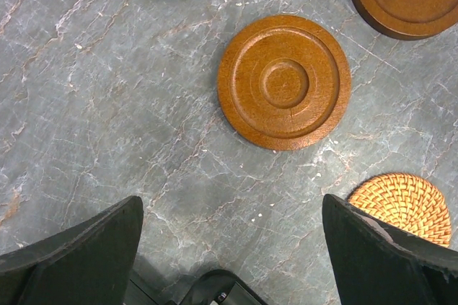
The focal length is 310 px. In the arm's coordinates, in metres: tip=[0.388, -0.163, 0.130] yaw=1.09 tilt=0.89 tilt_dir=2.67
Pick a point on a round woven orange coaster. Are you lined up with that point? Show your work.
Round woven orange coaster: at (399, 198)
Spot straight below the gripper: (233, 186)
Offset right in the image ≈ 0.141 m
Offset up in the image ≈ -0.011 m
Image right, in the arm's axes = (cos(yaw), sin(yaw)) = (cos(1.09), sin(1.09)) = (0.462, 0.887)
Image up, in the arm's axes = (-sin(yaw), cos(yaw)) = (-0.887, 0.462)
Move = offset right * image right + offset up * image up = 0.141 * (0.462, 0.887) + (-0.011) * (-0.887, 0.462) = (0.075, 0.120) m
Goal = tip + move = (0.388, -0.163) + (0.075, 0.120) = (0.463, -0.043) m
Length of the move = sqrt(0.075^2 + 0.120^2) = 0.142 m
Lined up (within 0.02 m)? 0.142 >= 0.02, so no
